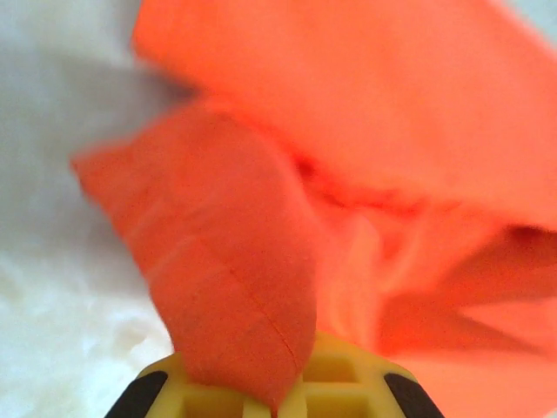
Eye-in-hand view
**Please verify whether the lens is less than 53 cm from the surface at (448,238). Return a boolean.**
True

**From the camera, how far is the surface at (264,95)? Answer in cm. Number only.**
17.7

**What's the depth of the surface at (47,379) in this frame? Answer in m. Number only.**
0.149

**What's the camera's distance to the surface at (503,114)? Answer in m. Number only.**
0.241

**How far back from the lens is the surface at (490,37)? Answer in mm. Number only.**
253

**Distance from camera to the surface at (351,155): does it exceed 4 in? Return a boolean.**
True

